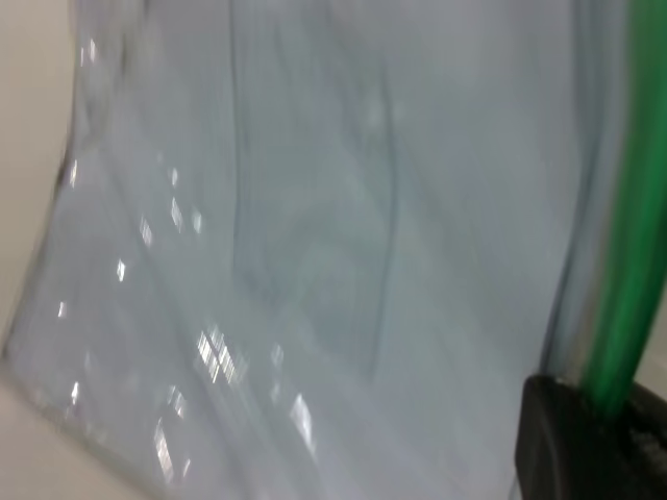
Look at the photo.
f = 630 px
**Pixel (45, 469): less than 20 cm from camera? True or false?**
False

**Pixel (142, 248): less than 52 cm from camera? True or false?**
True

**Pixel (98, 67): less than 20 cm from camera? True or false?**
False

